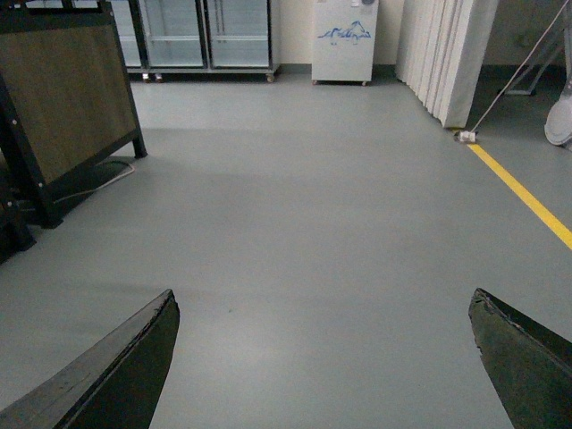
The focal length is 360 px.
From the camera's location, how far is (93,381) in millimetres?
67

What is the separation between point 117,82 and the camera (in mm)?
1452

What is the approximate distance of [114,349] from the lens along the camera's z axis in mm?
75

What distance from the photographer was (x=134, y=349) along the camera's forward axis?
7.8 centimetres

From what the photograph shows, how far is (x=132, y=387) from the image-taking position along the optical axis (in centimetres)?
7.8

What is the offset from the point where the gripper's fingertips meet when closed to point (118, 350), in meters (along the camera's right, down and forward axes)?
(-0.043, 0.005, -0.026)

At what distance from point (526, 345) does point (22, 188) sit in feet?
4.40

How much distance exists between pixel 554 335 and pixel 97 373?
96mm

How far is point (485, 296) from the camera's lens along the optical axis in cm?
9.2

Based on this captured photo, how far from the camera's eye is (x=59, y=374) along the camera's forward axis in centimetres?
6.9

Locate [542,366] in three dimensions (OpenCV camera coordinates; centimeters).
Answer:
(5.2, 3.0, 7.2)

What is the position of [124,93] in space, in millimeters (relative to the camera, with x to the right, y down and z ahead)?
(-689, -535, 1504)

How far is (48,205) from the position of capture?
3.776ft

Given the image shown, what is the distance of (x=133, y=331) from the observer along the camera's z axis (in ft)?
0.27

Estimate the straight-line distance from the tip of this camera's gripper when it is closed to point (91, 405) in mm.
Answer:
57

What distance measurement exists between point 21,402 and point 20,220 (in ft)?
4.10

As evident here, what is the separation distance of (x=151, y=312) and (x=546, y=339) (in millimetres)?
90

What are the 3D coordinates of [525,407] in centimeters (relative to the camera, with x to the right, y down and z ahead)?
(5.3, 4.2, 7.8)

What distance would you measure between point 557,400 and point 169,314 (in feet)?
0.29

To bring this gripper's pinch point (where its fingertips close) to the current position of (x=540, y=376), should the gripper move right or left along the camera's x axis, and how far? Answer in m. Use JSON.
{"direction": "right", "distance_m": 0.045}
